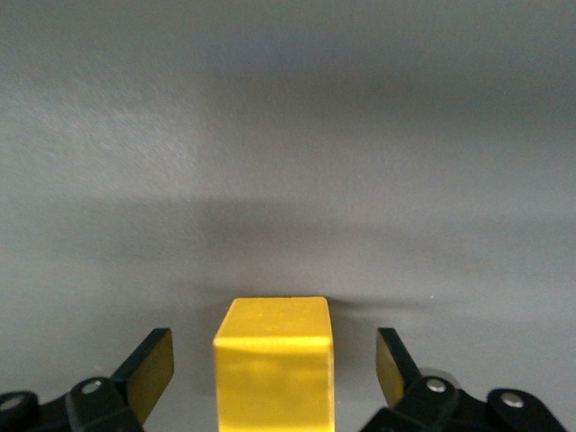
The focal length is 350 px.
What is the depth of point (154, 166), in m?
0.178
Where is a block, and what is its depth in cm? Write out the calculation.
Pixel: (274, 361)
Edge pixels: (214, 365), (334, 363)
Size in pixels = √((334 − 214)² + (365 − 363)²) = 120 px
True size ≈ 4.7 cm
Distance from the camera = focal length × true size / size in pixels = 350 × 4.7 / 120 = 13.7 cm
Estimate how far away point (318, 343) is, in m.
0.135
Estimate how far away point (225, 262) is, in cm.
18.4
